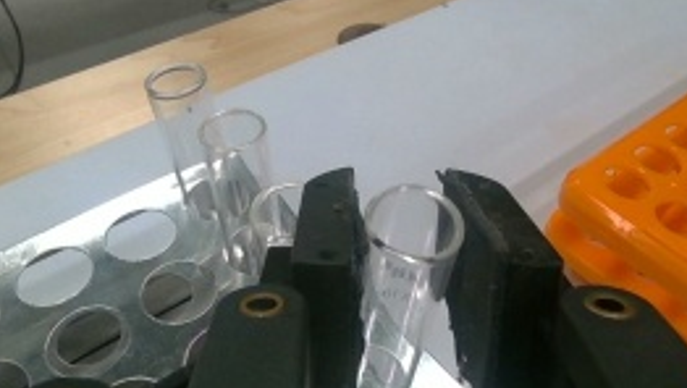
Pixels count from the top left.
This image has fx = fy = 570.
- camera range to the spot at pixel (x=415, y=145): 299 millimeters
- depth reading for the spot at pixel (x=14, y=85): 1441 millimeters
- depth reading for the spot at pixel (x=203, y=129): 127 millimeters
- foreground pick, the spot at pixel (x=625, y=111) vs the spot at pixel (x=195, y=132): the spot at pixel (x=195, y=132)
- depth of the spot at pixel (x=77, y=145): 320 millimeters
- range the spot at pixel (x=77, y=145) to the spot at pixel (x=166, y=360): 230 millimeters
- direct distance the spot at pixel (x=195, y=132)–the spot at pixel (x=415, y=145): 181 millimeters
- the spot at pixel (x=166, y=360) distance to camera: 128 millimeters
